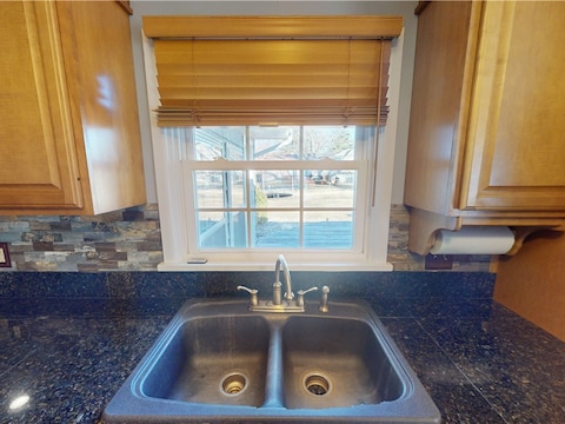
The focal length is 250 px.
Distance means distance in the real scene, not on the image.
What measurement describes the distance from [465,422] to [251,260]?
0.87 m

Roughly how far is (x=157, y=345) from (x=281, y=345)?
44 cm

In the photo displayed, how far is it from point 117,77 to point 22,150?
39 cm

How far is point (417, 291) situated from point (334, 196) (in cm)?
57

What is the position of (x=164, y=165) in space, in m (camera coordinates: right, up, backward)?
(-0.51, 0.20, -1.10)

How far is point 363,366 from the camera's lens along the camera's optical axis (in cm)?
98

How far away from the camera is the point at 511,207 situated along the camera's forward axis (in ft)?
2.64

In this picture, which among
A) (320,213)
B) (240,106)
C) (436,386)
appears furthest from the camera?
(320,213)

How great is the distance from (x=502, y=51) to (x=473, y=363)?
0.93 m

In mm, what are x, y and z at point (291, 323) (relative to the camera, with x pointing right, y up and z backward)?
(36, -448, -1026)

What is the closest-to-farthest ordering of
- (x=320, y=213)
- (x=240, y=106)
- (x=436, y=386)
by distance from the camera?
(x=436, y=386)
(x=240, y=106)
(x=320, y=213)

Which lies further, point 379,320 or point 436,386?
point 379,320

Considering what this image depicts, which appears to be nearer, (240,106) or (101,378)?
(101,378)

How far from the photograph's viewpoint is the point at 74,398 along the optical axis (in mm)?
664

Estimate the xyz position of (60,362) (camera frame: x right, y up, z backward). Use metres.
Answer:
(-0.70, -0.47, -0.80)

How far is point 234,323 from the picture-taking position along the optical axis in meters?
1.03

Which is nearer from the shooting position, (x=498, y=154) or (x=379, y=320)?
(x=498, y=154)

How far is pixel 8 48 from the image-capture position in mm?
736

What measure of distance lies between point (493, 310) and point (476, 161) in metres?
0.71

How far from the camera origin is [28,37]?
28.7 inches

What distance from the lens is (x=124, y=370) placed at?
76 cm

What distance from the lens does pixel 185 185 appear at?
1166 millimetres

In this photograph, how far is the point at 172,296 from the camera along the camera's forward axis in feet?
3.77
